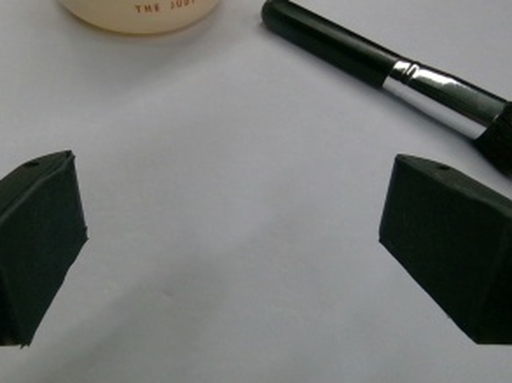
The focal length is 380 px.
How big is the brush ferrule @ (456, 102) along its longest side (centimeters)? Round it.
5 cm
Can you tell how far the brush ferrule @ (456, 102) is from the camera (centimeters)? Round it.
17 cm
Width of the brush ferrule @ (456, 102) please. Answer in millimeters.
20 mm
